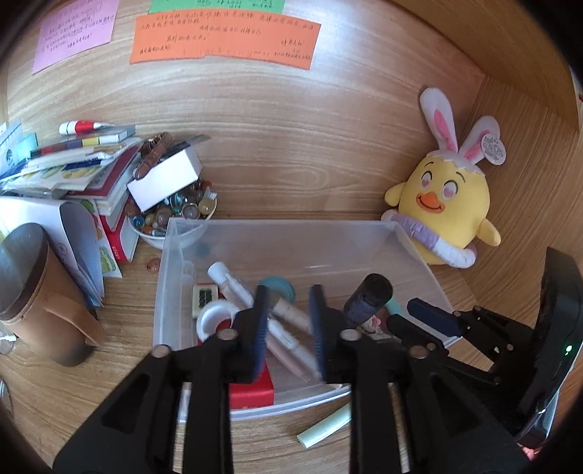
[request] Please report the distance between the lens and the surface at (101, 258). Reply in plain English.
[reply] It's about 17.8 centimetres away.
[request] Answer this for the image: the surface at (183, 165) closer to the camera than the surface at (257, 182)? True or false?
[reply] True.
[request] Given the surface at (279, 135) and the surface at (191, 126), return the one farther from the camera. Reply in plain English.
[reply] My answer is the surface at (279, 135).
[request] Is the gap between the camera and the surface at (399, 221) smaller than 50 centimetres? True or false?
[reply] True.
